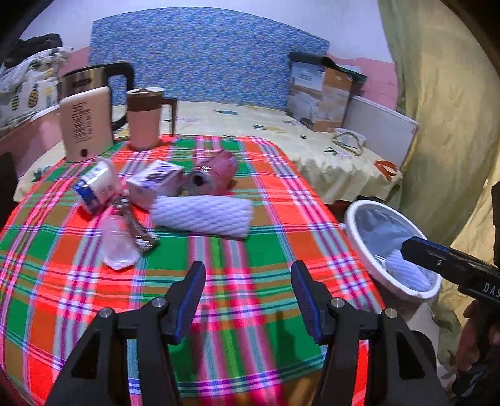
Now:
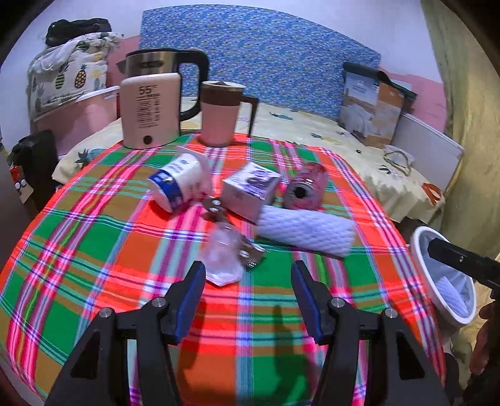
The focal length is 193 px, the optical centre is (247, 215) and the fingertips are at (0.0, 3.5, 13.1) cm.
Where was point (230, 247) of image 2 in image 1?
[127, 236]
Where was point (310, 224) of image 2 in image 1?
[198, 207]
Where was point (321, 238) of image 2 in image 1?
[213, 221]
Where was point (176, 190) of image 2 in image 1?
[91, 195]
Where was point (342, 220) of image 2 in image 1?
[238, 201]
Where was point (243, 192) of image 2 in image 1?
[140, 187]
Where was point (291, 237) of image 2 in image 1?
[183, 223]
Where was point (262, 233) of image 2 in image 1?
[157, 221]
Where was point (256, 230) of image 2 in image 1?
[154, 220]
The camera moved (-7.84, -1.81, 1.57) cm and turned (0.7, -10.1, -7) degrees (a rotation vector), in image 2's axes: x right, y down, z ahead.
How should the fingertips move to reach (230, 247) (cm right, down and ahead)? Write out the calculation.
Same point in image 1: (127, 236)
Lens distortion: too large to triangulate
Depth by eye ~ 16.1 cm
Right of the camera = (x - centre x) * depth / focal length = (230 - 247) * 16.1 / 193 = -1.4 cm
Down from the camera = (y - centre y) * depth / focal length = (247 - 215) * 16.1 / 193 = 2.7 cm
From the fingertips = (right, down, depth) - fingertips = (-1.4, 2.7, 16.1) - (0.0, 3.5, 13.1) = (-1.4, -0.8, 3.0) cm
Between the fingers? no
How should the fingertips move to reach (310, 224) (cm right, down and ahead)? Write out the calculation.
Same point in image 1: (198, 207)
Lens distortion: small
With the camera's turn undone = (198, 207) rotated by (-0.7, 10.1, 7) degrees = (234, 206)
Shift in x = 234 - 310 = -76 px
Pixels from centre = 234 - 247 = -13 px
Depth = (focal length * move right - pixels from centre * move ahead) / shift = (193 * (-7.84) - (-13) * 1.57) / (-76) = (-1513.12 - (-20.41)) / (-76) = -1492.71 / (-76) = 19.6 cm
Right of the camera ~ 6.6 cm
Down from the camera ~ 0.9 cm
From the fingertips = (right, down, depth) - fingertips = (6.6, 0.9, 19.6) - (0.0, 3.5, 13.1) = (6.6, -2.6, 6.5) cm
Between the fingers? no
